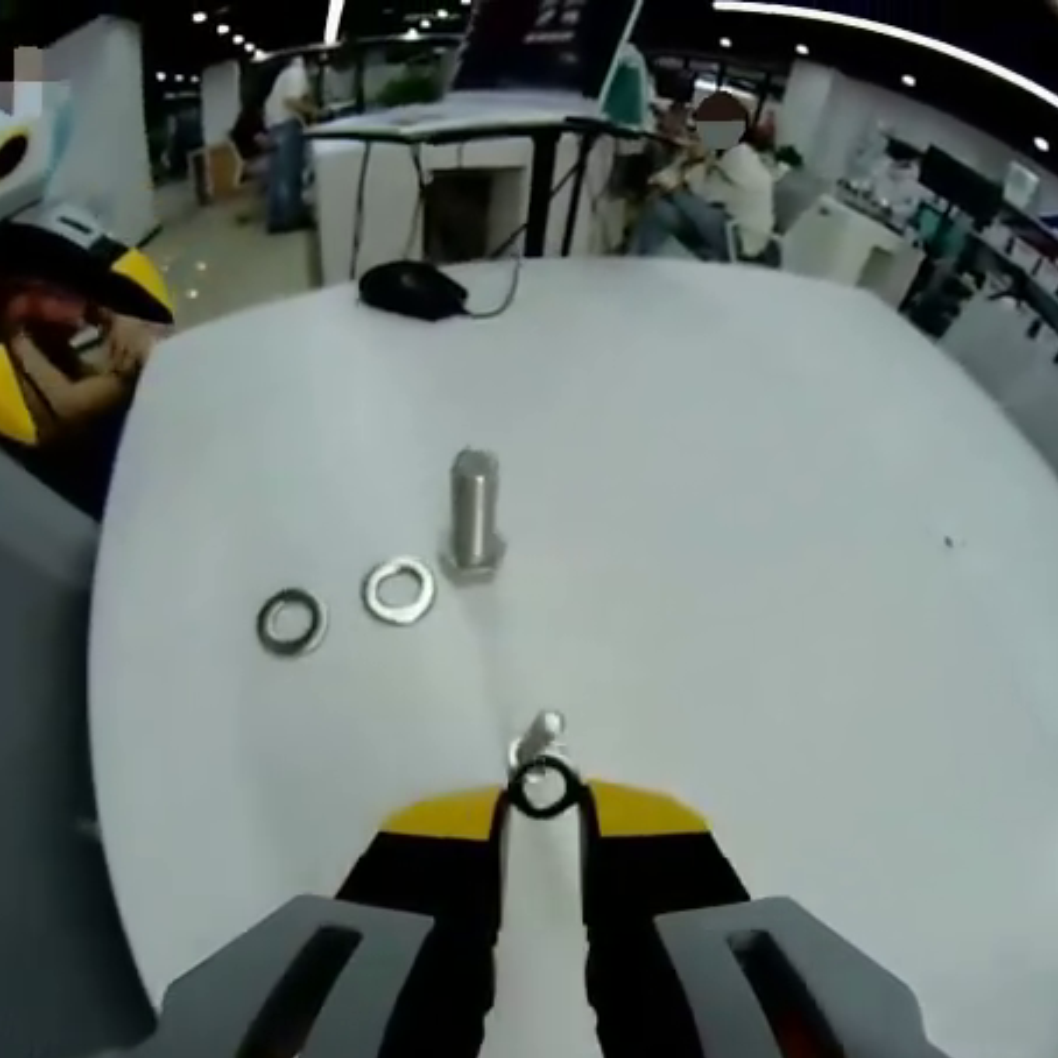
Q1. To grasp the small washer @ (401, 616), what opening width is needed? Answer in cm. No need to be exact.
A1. 3 cm

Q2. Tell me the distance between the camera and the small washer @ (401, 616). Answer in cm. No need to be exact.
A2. 22 cm

